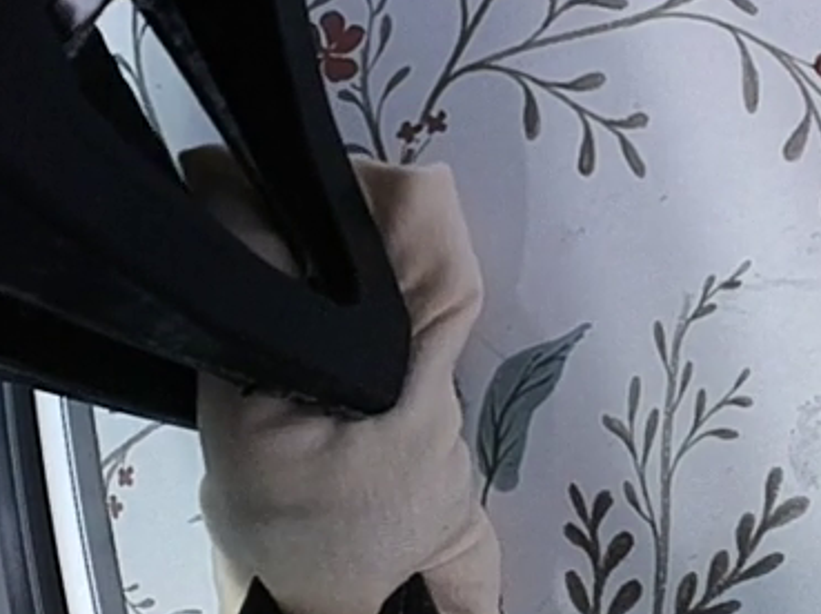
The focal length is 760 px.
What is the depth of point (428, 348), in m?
0.101
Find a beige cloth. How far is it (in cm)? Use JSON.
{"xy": [323, 508], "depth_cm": 8.6}
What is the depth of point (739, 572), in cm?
9.3
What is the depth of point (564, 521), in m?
0.106
